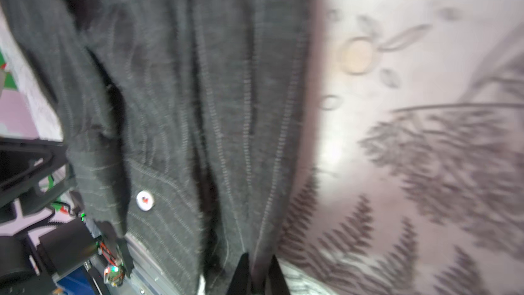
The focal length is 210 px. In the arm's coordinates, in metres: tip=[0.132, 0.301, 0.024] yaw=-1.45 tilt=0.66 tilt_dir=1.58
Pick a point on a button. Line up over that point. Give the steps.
Button: at (145, 200)
Spot straight below the gripper: (271, 248)
Error right in the picture ≈ -0.070 m
Error up in the picture ≈ 0.009 m
Picture right, in the arm's axes = (cos(yaw), sin(yaw)) = (cos(-1.45), sin(-1.45)) = (0.121, -0.993)
Picture up, in the arm's axes = (-sin(yaw), cos(yaw)) = (0.993, 0.121)
Move = error right × picture right + error up × picture up = -0.070 × (0.121, -0.993) + 0.009 × (0.993, 0.121) = (0.000, 0.071) m
New position = tip + move = (0.132, 0.301) + (0.000, 0.071) = (0.132, 0.372) m
Distance to move = √(0.000² + 0.071²) = 0.071 m
Lined up before the move (within 0.02 m)? 0.071 ≥ 0.02, so no
